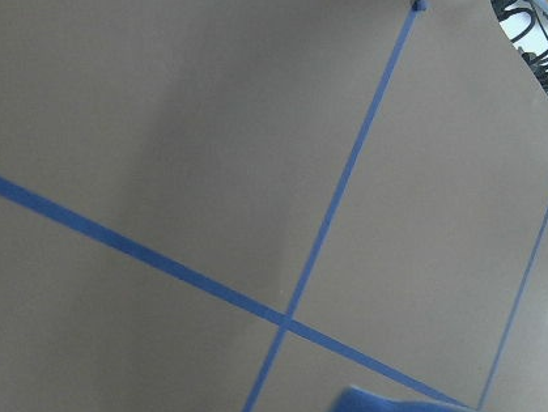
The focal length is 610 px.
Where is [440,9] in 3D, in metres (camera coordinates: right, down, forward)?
(0.166, -0.196, 0.610)

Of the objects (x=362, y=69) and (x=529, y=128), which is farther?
(x=529, y=128)

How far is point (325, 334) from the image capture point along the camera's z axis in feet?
1.83

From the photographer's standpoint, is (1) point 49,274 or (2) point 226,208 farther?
(2) point 226,208

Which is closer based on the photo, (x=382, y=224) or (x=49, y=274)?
(x=49, y=274)

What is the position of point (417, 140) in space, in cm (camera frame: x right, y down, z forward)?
(14.4, -6.6, 61.4)

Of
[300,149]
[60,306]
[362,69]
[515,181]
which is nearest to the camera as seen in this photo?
[60,306]

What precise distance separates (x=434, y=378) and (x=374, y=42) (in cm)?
38.4

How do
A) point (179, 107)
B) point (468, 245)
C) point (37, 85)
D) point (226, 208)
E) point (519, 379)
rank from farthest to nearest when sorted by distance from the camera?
point (519, 379) > point (468, 245) > point (226, 208) > point (179, 107) > point (37, 85)

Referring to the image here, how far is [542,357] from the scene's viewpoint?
0.89 m

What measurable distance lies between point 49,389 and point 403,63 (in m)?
0.42

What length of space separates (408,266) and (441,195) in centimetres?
8.6

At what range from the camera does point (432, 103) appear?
2.039 feet

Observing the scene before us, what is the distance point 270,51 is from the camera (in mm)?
467

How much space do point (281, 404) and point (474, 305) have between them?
312mm

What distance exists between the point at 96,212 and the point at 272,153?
15.6 centimetres

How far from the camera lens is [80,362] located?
1.295 ft

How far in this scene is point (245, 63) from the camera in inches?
17.83

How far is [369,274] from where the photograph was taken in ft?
1.94

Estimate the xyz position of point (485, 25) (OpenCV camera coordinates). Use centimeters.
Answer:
(23.1, -19.7, 67.0)

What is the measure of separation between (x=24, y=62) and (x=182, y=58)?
0.11m

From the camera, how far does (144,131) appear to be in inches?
15.87

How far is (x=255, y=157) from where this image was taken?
473 millimetres
